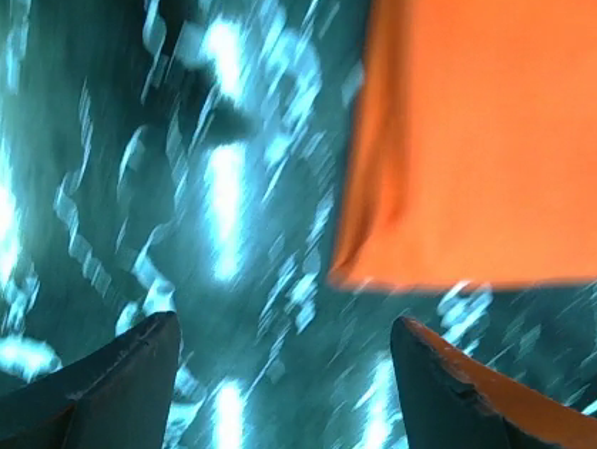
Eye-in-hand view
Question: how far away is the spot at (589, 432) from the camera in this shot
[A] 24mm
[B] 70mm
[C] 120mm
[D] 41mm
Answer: B

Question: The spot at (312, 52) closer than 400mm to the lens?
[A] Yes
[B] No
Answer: A

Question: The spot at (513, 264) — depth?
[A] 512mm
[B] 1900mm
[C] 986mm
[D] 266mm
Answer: D

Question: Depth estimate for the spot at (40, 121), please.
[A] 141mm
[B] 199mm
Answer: B

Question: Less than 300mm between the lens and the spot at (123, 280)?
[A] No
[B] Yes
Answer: B

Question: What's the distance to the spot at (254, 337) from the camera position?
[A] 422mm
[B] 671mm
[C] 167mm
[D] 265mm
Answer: D

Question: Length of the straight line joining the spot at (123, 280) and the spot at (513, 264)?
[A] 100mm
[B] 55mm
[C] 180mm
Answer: C

